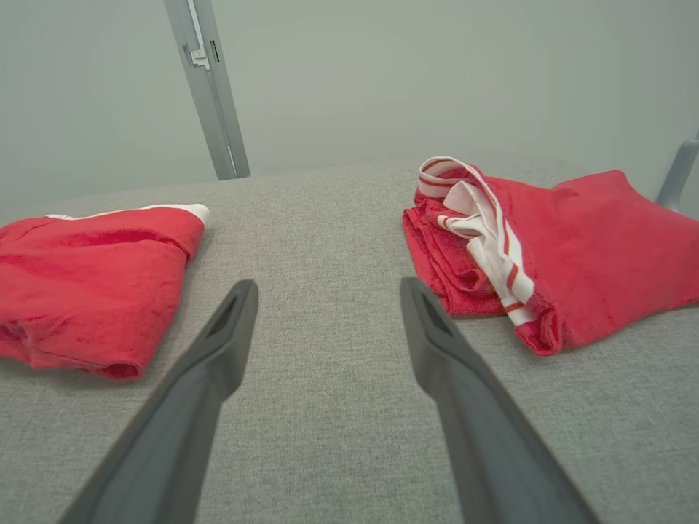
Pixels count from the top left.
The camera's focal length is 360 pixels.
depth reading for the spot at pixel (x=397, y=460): 17 centimeters
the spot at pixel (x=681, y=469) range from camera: 16 centimeters
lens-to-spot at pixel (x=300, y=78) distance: 66 centimeters
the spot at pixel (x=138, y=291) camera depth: 21 centimeters
